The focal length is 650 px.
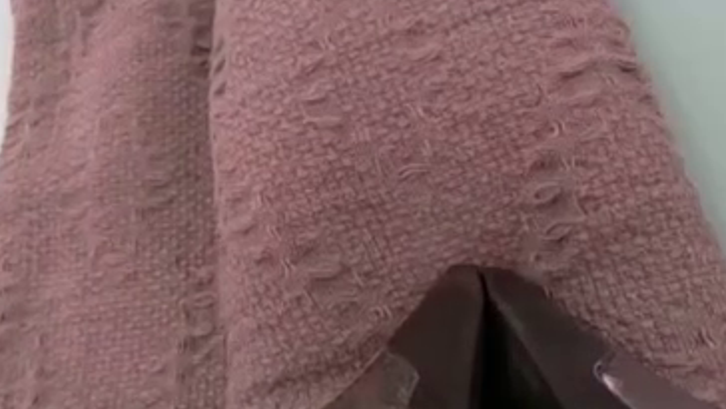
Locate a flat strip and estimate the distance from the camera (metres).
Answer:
(96, 182), 0.158 metres

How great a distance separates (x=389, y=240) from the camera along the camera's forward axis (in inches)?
4.74

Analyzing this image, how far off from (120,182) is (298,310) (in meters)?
0.063

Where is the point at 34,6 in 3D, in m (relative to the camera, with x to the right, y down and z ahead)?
(-0.087, -0.053, 0.178)

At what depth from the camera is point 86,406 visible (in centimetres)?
14.0

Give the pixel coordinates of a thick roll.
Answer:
[435,82]

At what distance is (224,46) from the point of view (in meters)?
0.145

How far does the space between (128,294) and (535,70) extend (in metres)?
0.099

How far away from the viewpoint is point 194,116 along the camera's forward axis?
16.0 centimetres

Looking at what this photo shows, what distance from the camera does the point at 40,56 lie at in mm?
175

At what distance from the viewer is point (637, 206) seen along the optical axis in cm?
10.8

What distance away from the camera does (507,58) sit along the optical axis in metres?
0.123

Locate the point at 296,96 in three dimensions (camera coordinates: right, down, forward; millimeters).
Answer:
(-13, -22, 132)

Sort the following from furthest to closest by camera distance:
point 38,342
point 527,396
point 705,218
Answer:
point 38,342 > point 705,218 > point 527,396

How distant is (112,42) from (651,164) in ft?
0.442

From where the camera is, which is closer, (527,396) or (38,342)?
(527,396)

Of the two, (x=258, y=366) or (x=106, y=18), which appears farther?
(x=106, y=18)

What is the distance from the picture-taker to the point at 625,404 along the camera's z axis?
0.061m

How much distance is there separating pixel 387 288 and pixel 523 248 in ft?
0.084
